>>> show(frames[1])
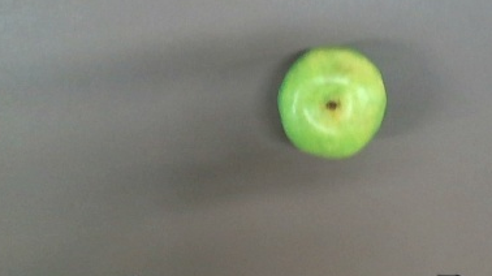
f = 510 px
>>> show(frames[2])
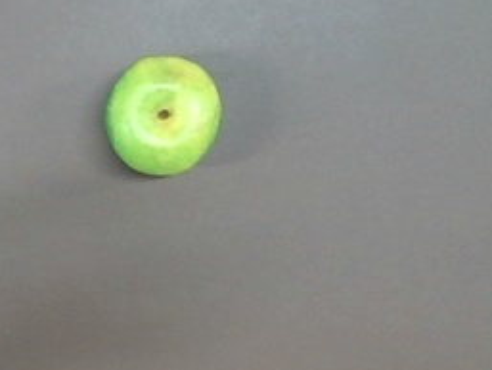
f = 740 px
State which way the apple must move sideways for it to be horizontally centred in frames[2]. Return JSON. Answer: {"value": "right"}
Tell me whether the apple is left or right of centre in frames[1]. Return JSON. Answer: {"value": "right"}
